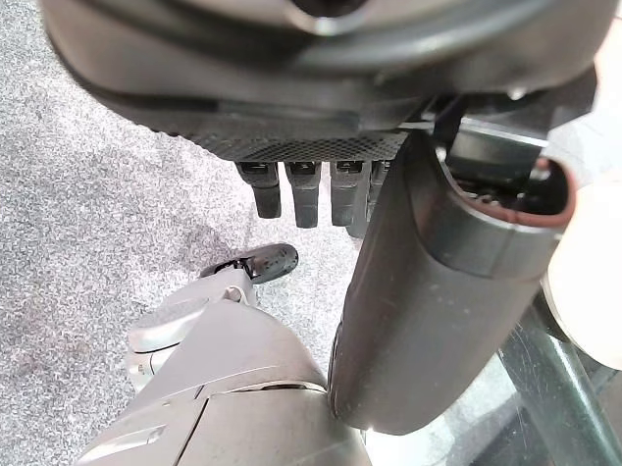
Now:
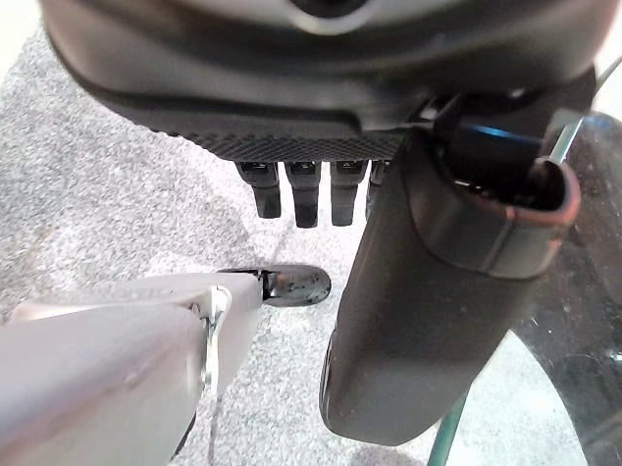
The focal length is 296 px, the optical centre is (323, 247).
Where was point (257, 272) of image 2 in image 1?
[236, 261]
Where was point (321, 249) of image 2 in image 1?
[282, 229]
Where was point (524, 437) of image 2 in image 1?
hidden
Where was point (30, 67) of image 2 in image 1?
out of view
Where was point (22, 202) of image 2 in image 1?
[1, 259]
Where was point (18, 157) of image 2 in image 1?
out of view
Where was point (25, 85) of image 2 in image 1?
out of view
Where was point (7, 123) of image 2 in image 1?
out of view
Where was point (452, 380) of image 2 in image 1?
on the gripper
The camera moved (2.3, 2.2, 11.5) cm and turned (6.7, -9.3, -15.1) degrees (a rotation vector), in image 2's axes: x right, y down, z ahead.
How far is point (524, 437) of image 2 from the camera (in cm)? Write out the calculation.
In image 1: hidden, so can't triangulate
Depth by eye ~ 54.3 cm
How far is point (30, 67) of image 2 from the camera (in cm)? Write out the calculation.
In image 1: out of view, so can't triangulate
Depth by eye ~ 49.9 cm
